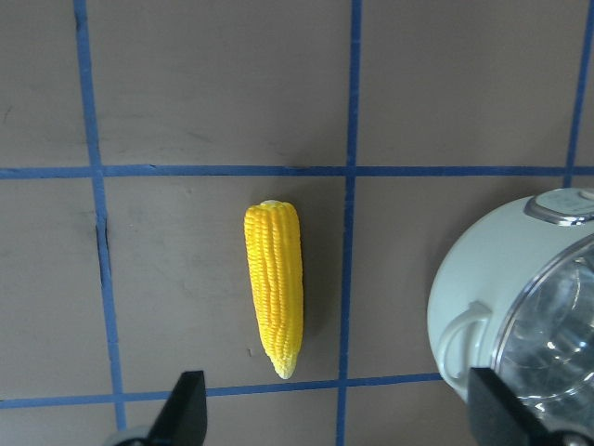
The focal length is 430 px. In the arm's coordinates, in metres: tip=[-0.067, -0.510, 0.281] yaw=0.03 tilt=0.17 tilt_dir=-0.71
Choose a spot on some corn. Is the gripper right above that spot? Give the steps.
Corn: at (271, 222)
Where the gripper would land: (279, 229)
Error right in the picture ≈ -0.007 m
Error up in the picture ≈ 0.007 m
Picture right, in the arm's axes = (cos(yaw), sin(yaw)) = (cos(0.03), sin(0.03)) = (1.000, 0.030)
Picture up, in the arm's axes = (-sin(yaw), cos(yaw)) = (-0.030, 1.000)
Move = error right · picture right + error up · picture up = -0.007 · (1.000, 0.030) + 0.007 · (-0.030, 1.000) = (-0.007, 0.007) m
Target = tip + move = (-0.067, -0.510) + (-0.007, 0.007) = (-0.074, -0.503) m
Length of the move = √((-0.007)² + 0.007²) = 0.010 m
Lined up (within 0.02 m)? 0.010 < 0.02, so yes
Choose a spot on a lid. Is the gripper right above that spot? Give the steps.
Lid: at (558, 387)
Where the gripper would land: (279, 229)
Error right in the picture ≈ 0.277 m
Error up in the picture ≈ -0.168 m
Picture right, in the arm's axes = (cos(yaw), sin(yaw)) = (cos(0.03), sin(0.03)) = (1.000, 0.030)
Picture up, in the arm's axes = (-sin(yaw), cos(yaw)) = (-0.030, 1.000)
Move = error right · picture right + error up · picture up = 0.277 · (1.000, 0.030) + (-0.168) · (-0.030, 1.000) = (0.282, -0.160) m
Target = tip + move = (-0.067, -0.510) + (0.282, -0.160) = (0.215, -0.670) m
Length of the move = √(0.282² + (-0.160)²) = 0.324 m
Lined up (within 0.02 m)? 0.324 ≥ 0.02, so no
